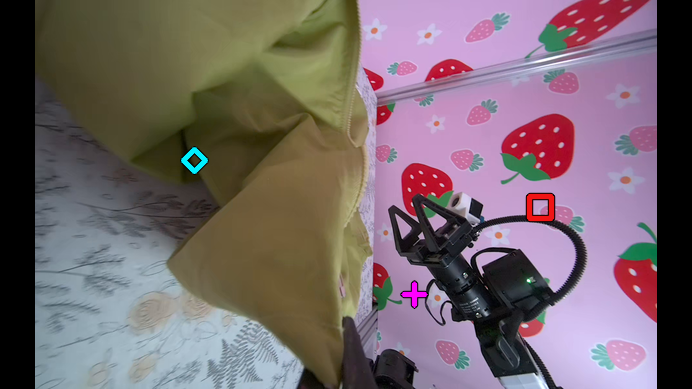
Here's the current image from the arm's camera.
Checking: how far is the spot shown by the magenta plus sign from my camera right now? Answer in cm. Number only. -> 74.3
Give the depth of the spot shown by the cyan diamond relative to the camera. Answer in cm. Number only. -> 18.2
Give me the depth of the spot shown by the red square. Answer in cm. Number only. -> 61.7
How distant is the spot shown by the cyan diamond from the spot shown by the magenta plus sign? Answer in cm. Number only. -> 75.2
